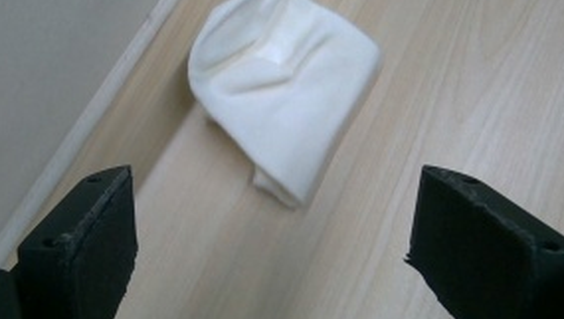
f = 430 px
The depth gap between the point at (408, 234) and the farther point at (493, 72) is 3.0 cm.
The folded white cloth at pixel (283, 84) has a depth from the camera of 20.0 cm.
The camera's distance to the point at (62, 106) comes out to 17.3 cm.
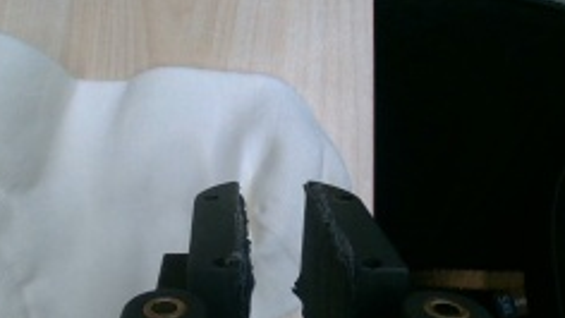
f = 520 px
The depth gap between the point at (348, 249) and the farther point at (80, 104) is 8.0 cm.
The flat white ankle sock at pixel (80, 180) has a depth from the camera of 15.4 cm.
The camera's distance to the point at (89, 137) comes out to 15.8 cm.
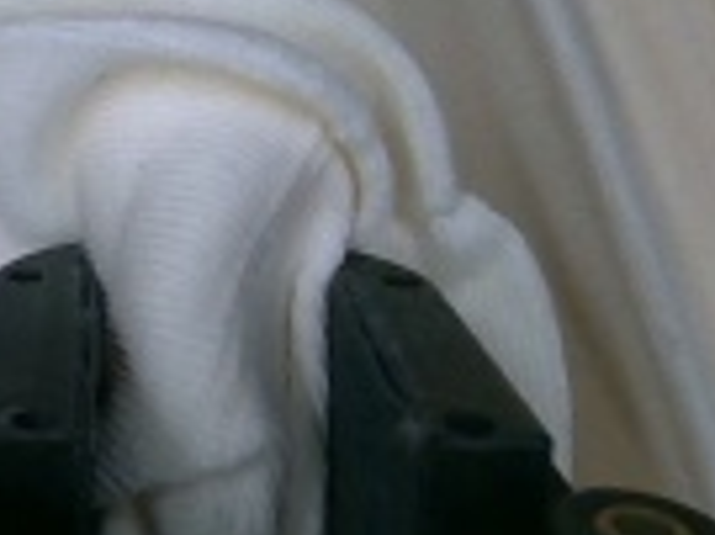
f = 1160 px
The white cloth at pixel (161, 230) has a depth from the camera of 9.7 cm.
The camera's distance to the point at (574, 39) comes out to 25.3 cm.
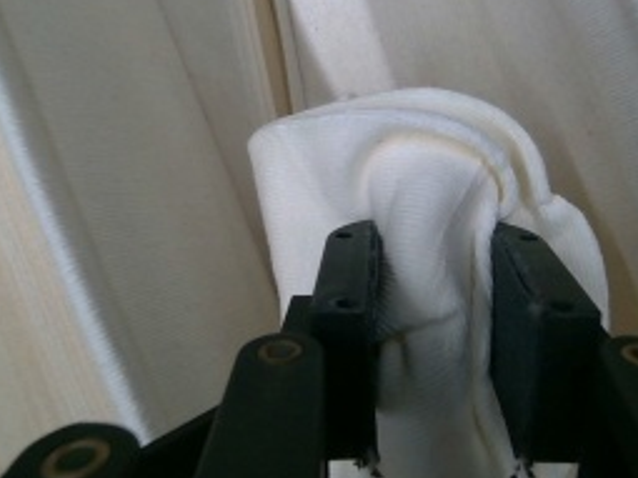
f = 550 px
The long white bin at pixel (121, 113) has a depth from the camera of 12.4 cm.
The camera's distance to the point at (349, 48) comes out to 17.4 cm.
